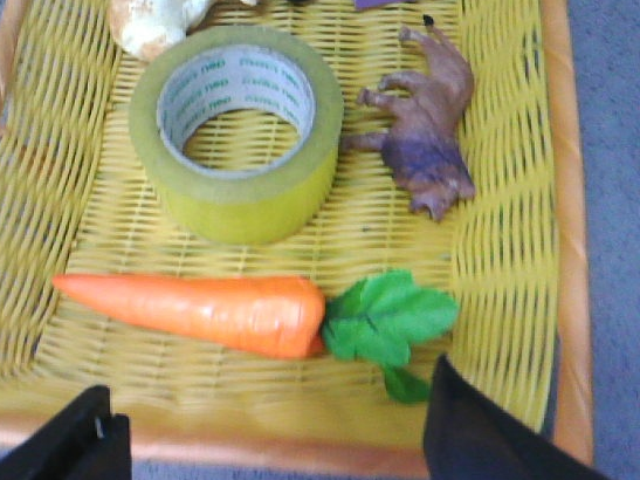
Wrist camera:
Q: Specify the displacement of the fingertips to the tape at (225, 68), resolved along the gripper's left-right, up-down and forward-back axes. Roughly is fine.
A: left by 25 mm, up by 60 mm and forward by 243 mm
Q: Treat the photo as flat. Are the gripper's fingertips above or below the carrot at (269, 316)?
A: below
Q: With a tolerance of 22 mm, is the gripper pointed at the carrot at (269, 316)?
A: no
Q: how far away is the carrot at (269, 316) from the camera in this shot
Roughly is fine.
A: 262 mm
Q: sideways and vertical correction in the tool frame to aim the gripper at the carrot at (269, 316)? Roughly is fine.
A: left by 1 mm and down by 43 mm
